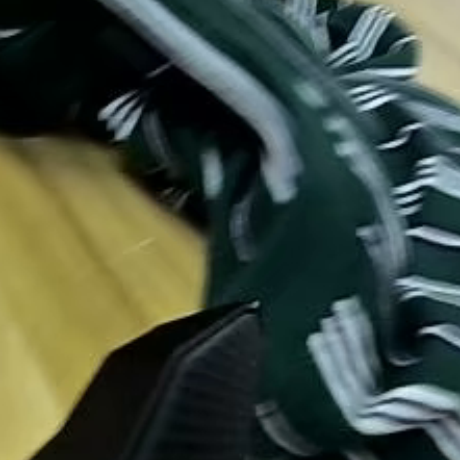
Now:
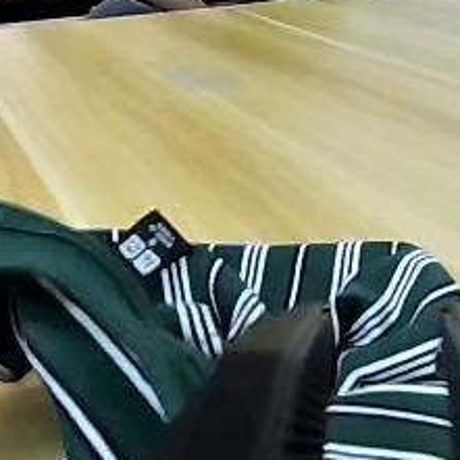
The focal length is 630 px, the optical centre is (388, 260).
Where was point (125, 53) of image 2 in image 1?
out of view
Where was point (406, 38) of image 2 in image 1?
out of view
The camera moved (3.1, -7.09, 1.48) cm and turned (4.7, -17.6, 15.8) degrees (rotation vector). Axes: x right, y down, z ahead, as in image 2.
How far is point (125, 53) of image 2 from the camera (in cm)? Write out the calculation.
Same point in image 1: out of view, so can't triangulate
Depth: about 64.5 cm
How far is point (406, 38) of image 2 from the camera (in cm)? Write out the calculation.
Same point in image 1: out of view, so can't triangulate
Depth: about 68.5 cm
